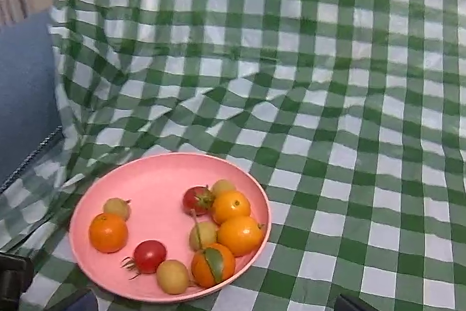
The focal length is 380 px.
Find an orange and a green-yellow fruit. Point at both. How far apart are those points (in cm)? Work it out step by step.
Orange: pixel (107, 230), depth ~ 35.4 cm
Green-yellow fruit: pixel (208, 230), depth ~ 35.8 cm
Difference in the image plane ~ 9.7 cm
Depth difference = 35.8 - 35.4 = 0.4 cm
Straight-line distance = sqrt(difference in the image plane**2 + depth difference**2) = sqrt(9.7**2 + 0.4**2) = 9.7 cm
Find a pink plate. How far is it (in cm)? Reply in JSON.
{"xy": [154, 183], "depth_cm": 43.0}
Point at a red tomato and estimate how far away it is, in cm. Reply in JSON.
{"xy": [199, 198], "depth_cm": 37.9}
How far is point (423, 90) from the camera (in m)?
0.501
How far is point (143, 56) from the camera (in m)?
0.599
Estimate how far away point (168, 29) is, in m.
0.596
